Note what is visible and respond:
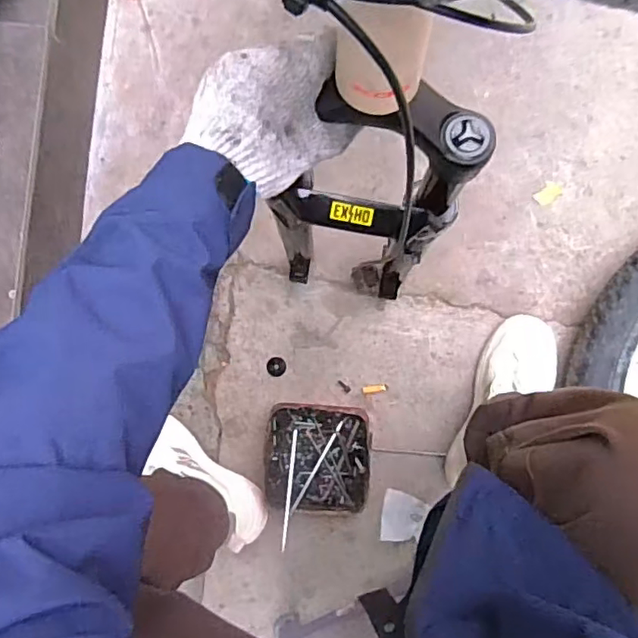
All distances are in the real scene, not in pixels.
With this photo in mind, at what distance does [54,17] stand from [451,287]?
2.241ft

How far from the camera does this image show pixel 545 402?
659 mm

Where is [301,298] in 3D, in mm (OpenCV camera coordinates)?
(-28, -31, 887)

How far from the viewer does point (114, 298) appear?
12.41 inches

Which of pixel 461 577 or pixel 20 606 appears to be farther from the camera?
pixel 461 577

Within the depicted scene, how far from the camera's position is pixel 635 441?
37.7 cm

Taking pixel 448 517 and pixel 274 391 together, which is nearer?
pixel 448 517

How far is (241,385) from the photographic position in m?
0.90

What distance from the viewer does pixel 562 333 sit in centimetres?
86.0

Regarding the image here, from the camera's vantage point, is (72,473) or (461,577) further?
(461,577)

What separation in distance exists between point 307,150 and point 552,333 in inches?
23.52

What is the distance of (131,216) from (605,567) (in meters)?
0.37

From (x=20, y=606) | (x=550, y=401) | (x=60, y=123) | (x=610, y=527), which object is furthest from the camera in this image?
(x=60, y=123)

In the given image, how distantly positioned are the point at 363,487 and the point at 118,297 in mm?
624

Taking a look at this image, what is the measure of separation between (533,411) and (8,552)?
581mm

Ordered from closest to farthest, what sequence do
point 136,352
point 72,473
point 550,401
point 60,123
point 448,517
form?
point 72,473 → point 136,352 → point 448,517 → point 550,401 → point 60,123

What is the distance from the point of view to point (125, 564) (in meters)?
0.28

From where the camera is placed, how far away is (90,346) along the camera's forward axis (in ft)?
0.98

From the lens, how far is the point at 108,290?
1.039ft

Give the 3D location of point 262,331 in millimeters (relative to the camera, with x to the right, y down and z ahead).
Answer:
(-89, 20, 896)

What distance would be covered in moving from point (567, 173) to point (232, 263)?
537mm

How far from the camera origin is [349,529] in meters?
0.87

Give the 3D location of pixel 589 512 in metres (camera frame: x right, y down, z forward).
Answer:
(0.183, 0.131, 0.385)
